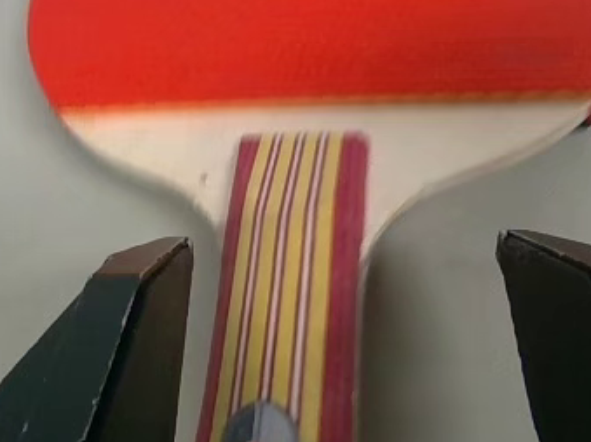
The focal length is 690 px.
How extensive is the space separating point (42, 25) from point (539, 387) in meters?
0.130

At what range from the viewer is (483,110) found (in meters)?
0.126

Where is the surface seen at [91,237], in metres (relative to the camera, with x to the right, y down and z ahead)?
(-0.044, 0.004, 0.148)

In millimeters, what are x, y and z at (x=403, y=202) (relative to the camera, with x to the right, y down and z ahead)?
(19, -3, 121)

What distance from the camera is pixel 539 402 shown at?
92 millimetres

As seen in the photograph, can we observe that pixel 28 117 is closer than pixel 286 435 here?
No

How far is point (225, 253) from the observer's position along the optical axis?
4.80 inches

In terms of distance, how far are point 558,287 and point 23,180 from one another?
4.67 inches

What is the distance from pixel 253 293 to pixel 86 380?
0.051 m

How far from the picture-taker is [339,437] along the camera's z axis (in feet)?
0.328

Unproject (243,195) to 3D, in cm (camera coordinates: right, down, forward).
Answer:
(-1.0, -0.5, 12.7)

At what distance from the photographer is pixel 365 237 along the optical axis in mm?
118

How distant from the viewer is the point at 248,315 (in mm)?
112

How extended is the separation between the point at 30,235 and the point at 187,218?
0.035 m

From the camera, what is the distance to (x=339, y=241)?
0.118m

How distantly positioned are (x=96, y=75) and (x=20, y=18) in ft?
0.161

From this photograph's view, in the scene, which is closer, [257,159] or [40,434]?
[40,434]

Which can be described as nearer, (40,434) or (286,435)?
(40,434)

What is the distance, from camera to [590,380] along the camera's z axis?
79mm

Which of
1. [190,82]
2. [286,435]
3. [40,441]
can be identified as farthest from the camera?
[190,82]

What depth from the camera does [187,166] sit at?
0.135 metres

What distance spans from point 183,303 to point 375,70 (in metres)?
0.066

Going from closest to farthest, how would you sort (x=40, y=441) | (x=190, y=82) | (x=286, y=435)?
(x=40, y=441)
(x=286, y=435)
(x=190, y=82)
